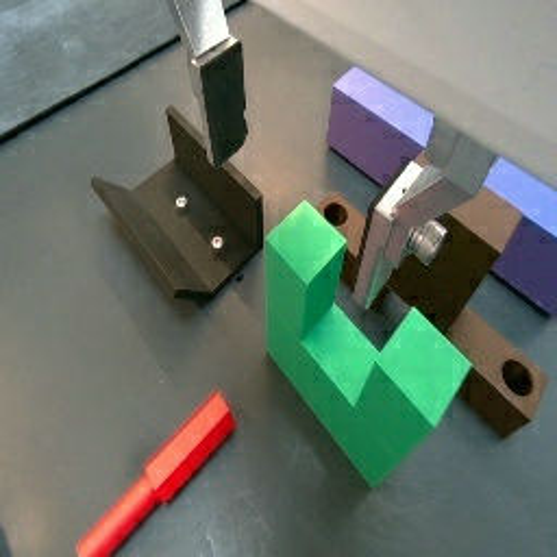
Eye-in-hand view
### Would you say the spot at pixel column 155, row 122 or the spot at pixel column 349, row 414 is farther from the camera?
spot at pixel column 155, row 122

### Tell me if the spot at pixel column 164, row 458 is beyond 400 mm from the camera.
Nope.

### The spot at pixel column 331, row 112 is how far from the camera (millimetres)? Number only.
327

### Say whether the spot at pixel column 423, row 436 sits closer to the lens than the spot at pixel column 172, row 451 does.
Yep.

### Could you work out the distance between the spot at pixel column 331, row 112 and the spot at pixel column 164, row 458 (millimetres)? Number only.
267

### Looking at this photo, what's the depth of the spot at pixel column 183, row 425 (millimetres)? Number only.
215

